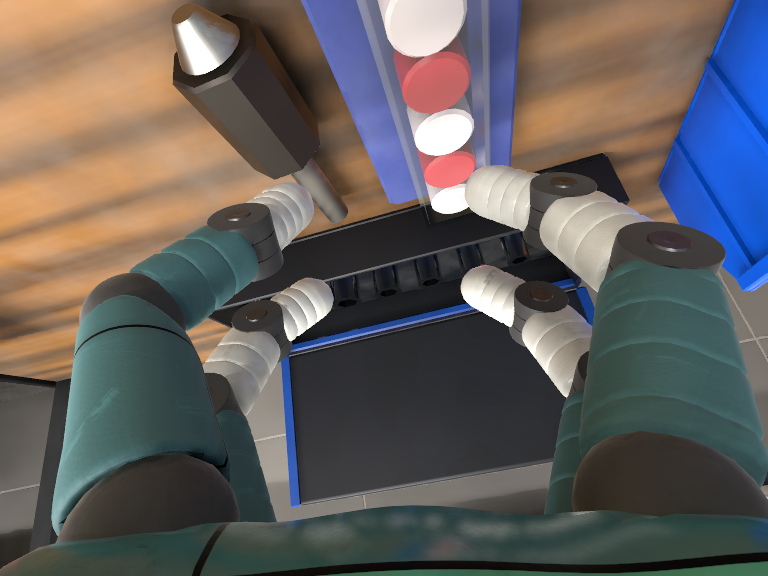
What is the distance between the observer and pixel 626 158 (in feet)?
1.00

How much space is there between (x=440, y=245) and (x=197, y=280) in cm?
22.7

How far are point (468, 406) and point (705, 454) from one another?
378 mm

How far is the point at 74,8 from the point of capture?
0.15 metres

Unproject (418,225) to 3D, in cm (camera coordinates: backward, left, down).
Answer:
(-30.5, -2.7, -4.9)

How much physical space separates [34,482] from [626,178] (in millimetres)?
978

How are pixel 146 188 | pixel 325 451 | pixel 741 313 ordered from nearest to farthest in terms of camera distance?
pixel 146 188, pixel 325 451, pixel 741 313

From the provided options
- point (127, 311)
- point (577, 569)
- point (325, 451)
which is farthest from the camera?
point (325, 451)

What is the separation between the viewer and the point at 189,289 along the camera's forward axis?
0.275 ft

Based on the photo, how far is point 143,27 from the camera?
163mm

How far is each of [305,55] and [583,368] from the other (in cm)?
18.0

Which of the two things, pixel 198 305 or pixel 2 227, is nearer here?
pixel 198 305

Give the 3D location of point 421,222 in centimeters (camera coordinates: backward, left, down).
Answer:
(-30.5, -2.9, -5.1)

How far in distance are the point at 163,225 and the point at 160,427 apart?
0.28 metres

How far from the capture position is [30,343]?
16.90 inches

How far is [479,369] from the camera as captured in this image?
16.18 inches

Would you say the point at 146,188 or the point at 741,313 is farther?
the point at 741,313

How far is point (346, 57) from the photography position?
0.16 meters

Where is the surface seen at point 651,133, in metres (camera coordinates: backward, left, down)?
(-0.282, -0.193, -0.112)

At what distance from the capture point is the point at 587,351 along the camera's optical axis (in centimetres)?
10.2

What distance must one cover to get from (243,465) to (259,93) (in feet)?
0.47

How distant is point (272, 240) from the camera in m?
0.10
